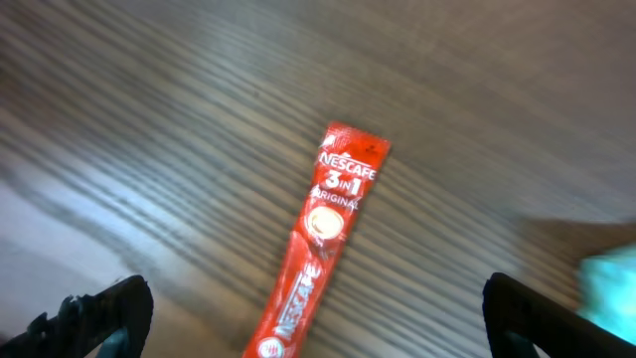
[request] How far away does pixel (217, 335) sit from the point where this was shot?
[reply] about 19.7 cm
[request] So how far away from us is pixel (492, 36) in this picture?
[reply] about 16.6 cm
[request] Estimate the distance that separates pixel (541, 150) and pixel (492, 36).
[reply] about 6.6 cm
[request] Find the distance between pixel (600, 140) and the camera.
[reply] about 17.0 cm
